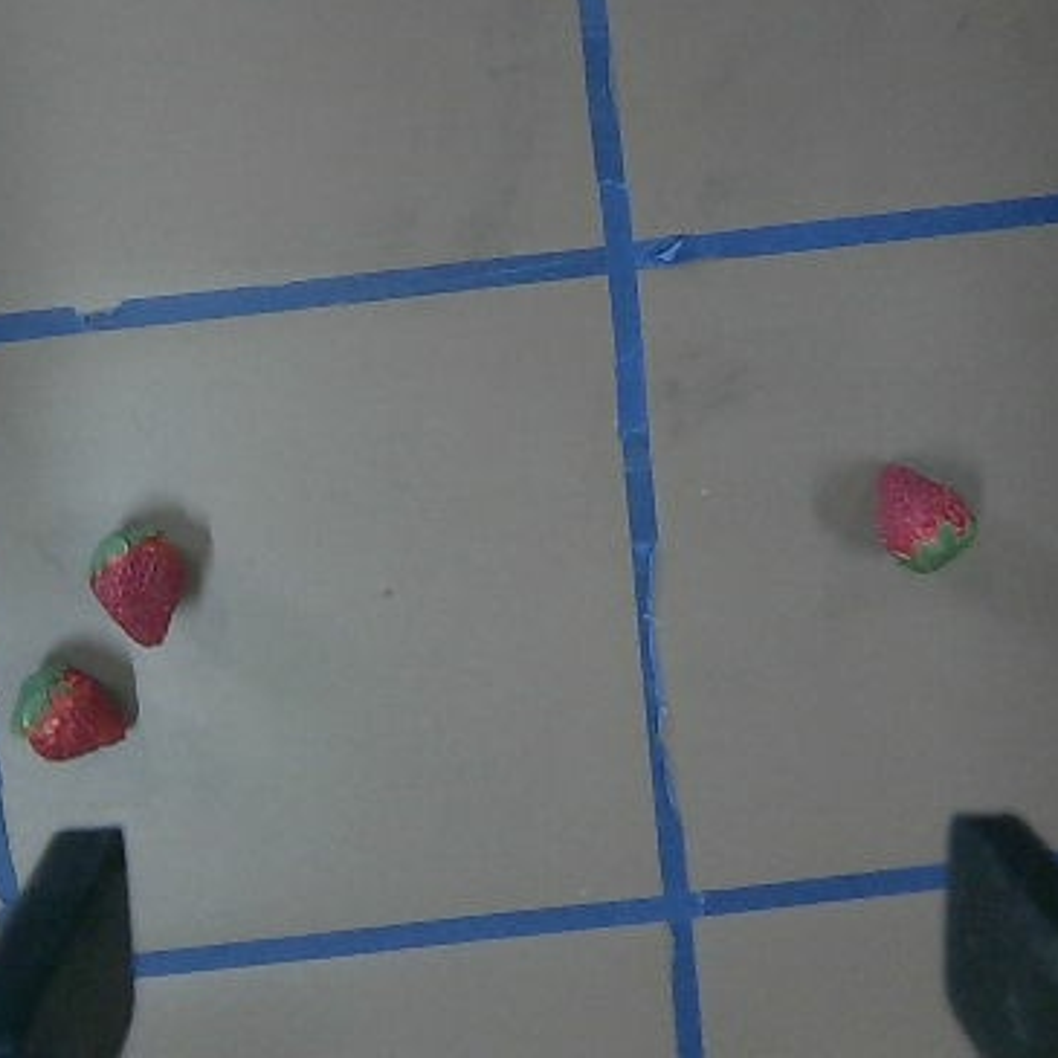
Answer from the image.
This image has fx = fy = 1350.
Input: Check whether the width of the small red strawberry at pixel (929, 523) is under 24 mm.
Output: nope
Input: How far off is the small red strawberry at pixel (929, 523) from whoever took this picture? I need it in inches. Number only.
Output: 17.6
